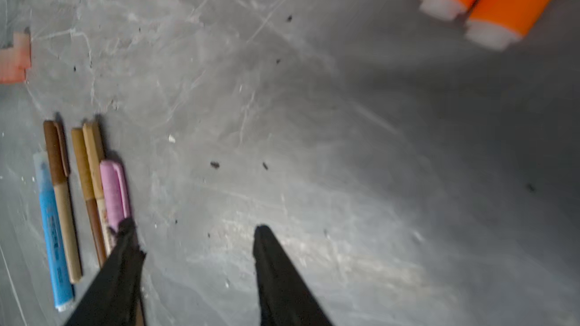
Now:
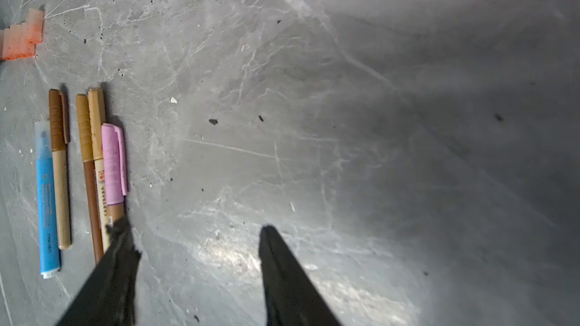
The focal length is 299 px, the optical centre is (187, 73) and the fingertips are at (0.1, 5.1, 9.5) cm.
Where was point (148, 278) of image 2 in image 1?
[161, 317]
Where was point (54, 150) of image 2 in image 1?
[55, 183]
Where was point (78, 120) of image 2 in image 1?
[75, 154]
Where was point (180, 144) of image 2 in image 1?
[182, 185]
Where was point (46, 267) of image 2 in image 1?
[60, 300]
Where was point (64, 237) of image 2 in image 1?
[75, 271]
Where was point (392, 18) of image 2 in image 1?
[405, 66]
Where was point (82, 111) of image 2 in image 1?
[79, 146]
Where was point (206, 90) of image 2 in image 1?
[205, 131]
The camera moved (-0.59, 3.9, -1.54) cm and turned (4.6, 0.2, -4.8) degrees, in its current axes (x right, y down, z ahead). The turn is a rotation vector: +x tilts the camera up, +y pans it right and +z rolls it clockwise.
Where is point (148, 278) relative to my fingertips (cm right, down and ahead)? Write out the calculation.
In image 1: (161, 317)
Lens distortion: small
Corrected for the turn = (161, 317) rotated by (-4.6, -0.2, 4.8) degrees = (135, 357)
Shift in y = 357 - 278 = 79 px
Pixels from centre = 357 - 73 = 284 px
Depth = (focal length * move down - pixels from centre * move ahead) / shift = (299 * 3.9 - 284 * (-1.54)) / 79 = (1166.1 - (-437.36)) / 79 = 1603.46 / 79 = 20.3 cm
Right of the camera ~ -2.7 cm
Down from the camera ~ 13.0 cm
Offset = (right, down, depth) - fingertips = (-2.7, 13.0, 20.3) - (0.1, 5.1, 9.5) = (-2.8, 7.9, 10.8) cm
Would closing now pinch that exact spot? no
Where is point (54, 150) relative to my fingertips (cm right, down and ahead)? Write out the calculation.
In image 1: (55, 183)
Lens distortion: small
Corrected for the turn = (55, 183) rotated by (-4.6, -0.2, 4.8) degrees = (39, 199)
Shift in y = 199 - 150 = 49 px
Pixels from centre = 199 - 73 = 126 px
Depth = (focal length * move down - pixels from centre * move ahead) / shift = (299 * 3.9 - 126 * (-1.54)) / 49 = (1166.1 - (-194.04)) / 49 = 1360.14 / 49 = 27.8 cm
Right of the camera ~ -12.4 cm
Down from the camera ~ 6.7 cm
Offset = (right, down, depth) - fingertips = (-12.4, 6.7, 27.8) - (0.1, 5.1, 9.5) = (-12.5, 1.6, 18.3) cm
Would closing now pinch that exact spot? no
